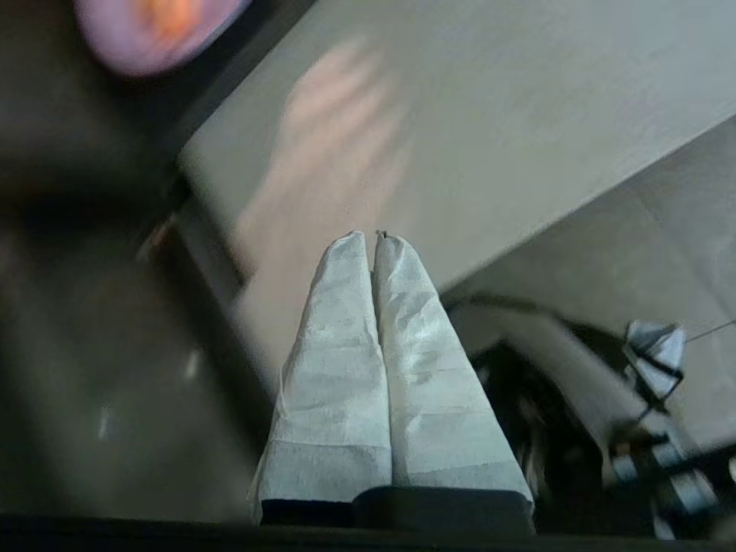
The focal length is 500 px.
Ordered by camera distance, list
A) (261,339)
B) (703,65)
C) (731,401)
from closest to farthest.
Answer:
(703,65) < (261,339) < (731,401)

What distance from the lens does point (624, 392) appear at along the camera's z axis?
37.82 inches

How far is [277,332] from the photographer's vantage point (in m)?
0.466

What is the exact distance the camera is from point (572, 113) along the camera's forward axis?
0.357m

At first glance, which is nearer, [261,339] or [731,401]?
[261,339]

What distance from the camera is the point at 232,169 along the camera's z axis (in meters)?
0.462

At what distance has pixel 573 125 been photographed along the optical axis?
0.358m

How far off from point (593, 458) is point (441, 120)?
83.8 centimetres

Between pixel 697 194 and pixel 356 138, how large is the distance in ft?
3.045

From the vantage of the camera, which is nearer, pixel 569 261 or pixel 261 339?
pixel 261 339

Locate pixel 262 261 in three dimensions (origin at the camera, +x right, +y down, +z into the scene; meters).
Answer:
(-0.101, -0.013, 0.464)

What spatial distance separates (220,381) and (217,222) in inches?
6.44

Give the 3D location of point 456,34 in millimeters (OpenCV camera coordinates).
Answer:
(65, -180, 375)

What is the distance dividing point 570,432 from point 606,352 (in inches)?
6.81

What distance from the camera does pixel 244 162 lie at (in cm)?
45.6

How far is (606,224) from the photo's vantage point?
1.122 metres

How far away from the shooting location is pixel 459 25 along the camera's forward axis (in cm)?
37.4

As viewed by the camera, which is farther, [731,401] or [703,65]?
[731,401]

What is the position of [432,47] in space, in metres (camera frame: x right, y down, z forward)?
(0.048, -0.174, 0.383)

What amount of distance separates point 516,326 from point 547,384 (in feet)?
0.411

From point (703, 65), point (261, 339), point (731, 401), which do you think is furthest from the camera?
point (731, 401)

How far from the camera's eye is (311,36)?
0.415 meters

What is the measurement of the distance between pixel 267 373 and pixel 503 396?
681mm
